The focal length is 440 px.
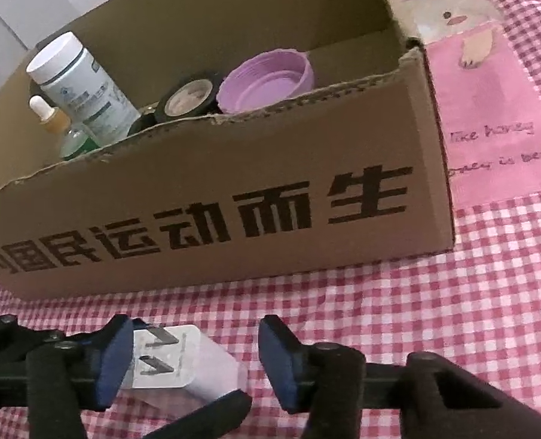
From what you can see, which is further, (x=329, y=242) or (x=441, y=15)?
(x=441, y=15)

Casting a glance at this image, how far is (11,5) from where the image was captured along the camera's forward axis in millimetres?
1202

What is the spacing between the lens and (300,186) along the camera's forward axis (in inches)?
7.28

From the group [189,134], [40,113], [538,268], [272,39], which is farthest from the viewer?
[272,39]

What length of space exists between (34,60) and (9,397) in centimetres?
33.8

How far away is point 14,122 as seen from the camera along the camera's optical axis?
318 millimetres

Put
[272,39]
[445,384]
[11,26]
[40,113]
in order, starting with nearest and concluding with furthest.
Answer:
[445,384]
[40,113]
[272,39]
[11,26]

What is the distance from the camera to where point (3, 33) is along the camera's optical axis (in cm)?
126.5

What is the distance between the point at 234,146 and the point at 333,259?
0.307ft

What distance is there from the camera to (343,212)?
0.646 ft

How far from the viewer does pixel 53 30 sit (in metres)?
1.290

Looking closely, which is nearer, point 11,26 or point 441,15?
point 441,15

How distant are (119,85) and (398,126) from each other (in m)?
0.322

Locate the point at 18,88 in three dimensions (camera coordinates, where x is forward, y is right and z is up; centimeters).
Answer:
(32.8, -21.1, 11.6)

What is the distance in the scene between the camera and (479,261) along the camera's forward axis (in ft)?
0.732

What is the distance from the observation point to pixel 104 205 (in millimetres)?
204

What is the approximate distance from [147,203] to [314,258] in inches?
3.54

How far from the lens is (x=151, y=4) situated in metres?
0.334

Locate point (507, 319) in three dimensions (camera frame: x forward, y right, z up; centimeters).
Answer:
(20.3, 12.3, -4.9)

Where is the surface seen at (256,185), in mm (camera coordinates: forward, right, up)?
(185, -6, 14)

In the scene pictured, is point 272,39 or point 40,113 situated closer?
point 40,113

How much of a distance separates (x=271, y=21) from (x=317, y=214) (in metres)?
0.216

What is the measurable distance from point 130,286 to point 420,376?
228mm
